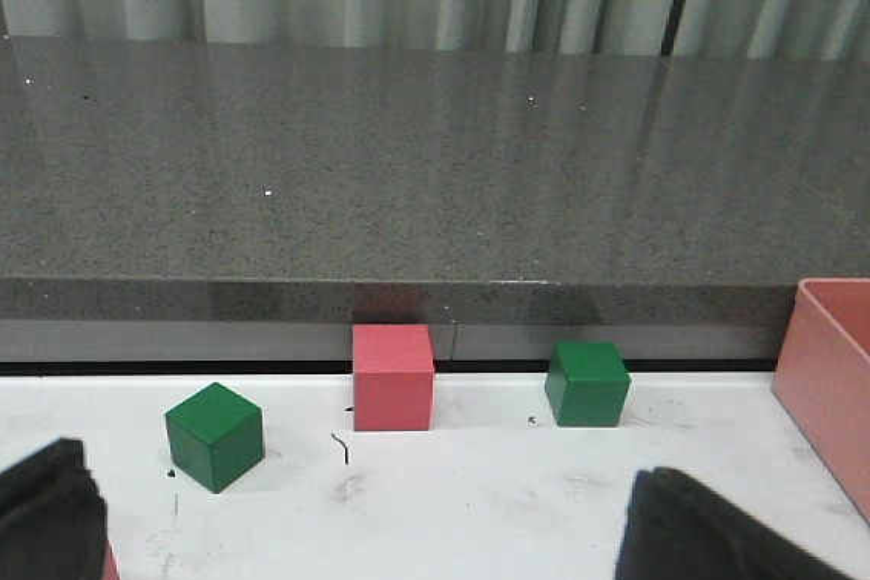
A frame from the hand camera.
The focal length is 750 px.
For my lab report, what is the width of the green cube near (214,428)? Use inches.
2.8 inches
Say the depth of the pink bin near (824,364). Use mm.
560 millimetres
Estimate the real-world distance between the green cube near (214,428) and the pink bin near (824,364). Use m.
0.445 metres
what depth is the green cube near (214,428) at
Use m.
0.509 metres
